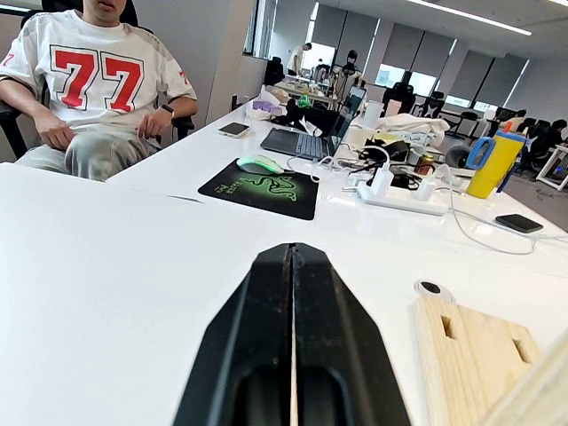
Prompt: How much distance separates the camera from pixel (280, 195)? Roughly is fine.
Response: 605 mm

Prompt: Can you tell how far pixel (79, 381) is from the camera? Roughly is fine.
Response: 212 mm

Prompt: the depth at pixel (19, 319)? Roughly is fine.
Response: 244 mm

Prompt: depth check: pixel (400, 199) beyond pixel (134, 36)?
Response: Nope

